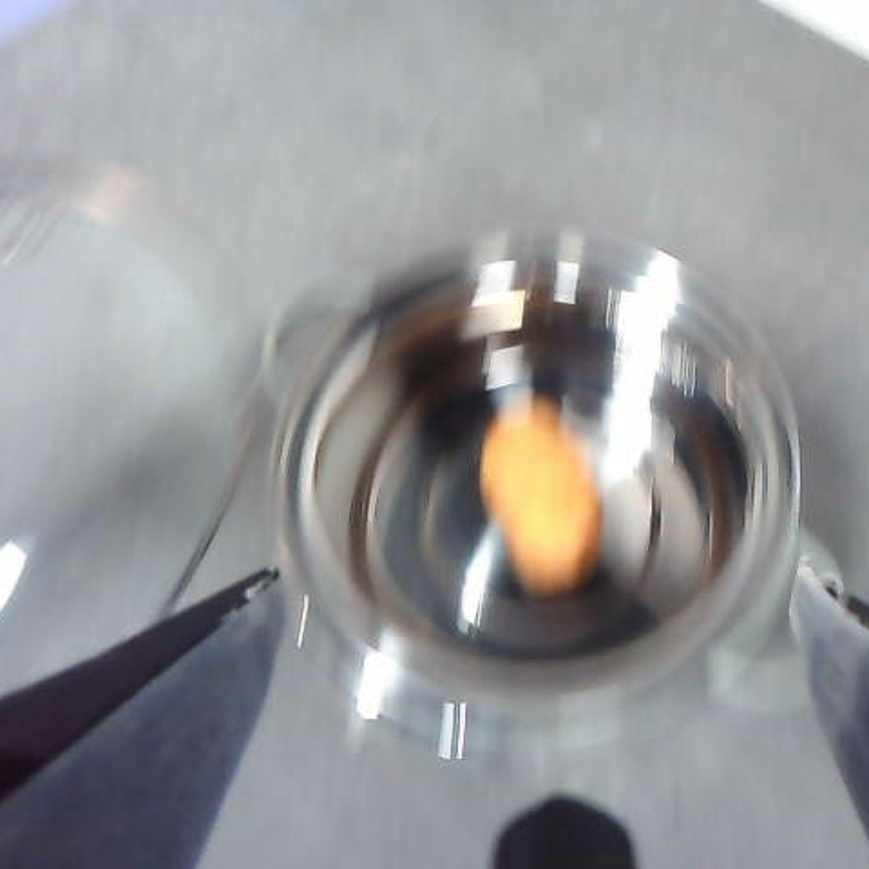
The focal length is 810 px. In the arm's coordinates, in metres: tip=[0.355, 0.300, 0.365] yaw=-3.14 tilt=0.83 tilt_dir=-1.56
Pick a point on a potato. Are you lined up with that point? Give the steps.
Potato: pixel (540, 495)
Spot straight below the gripper: (551, 760)
Gap right in the image: about -0.008 m
Gap up in the image: about 0.125 m
Image right, in the arm's axes = (cos(yaw), sin(yaw)) = (cos(-3.14), sin(-3.14)) = (-1.000, -0.002)
Image up, in the arm's axes = (-sin(yaw), cos(yaw)) = (0.002, -1.000)
Move = gap right * image right + gap up * image up = -0.008 * (-1.000, -0.002) + 0.125 * (0.002, -1.000) = (0.008, -0.125) m
Target = tip + move = (0.355, 0.300) + (0.008, -0.125) = (0.363, 0.175) m
Distance to move = sqrt(0.008^2 + (-0.125)^2) = 0.125 m
Lined up (within 0.02 m)? 0.125 >= 0.02, so no
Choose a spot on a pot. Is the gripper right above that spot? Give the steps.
Pot: pixel (757, 455)
Spot straight below the gripper: (551, 760)
Gap right in the image: about 0.091 m
Gap up in the image: about 0.120 m
Image right, in the arm's axes = (cos(yaw), sin(yaw)) = (cos(-3.14), sin(-3.14)) = (-1.000, -0.002)
Image up, in the arm's axes = (-sin(yaw), cos(yaw)) = (0.002, -1.000)
Move = gap right * image right + gap up * image up = 0.091 * (-1.000, -0.002) + 0.120 * (0.002, -1.000) = (-0.091, -0.120) m
Target = tip + move = (0.355, 0.300) + (-0.091, -0.120) = (0.264, 0.180) m
Distance to move = sqrt((-0.091)^2 + (-0.120)^2) = 0.151 m
Lined up (within 0.02 m)? 0.151 >= 0.02, so no
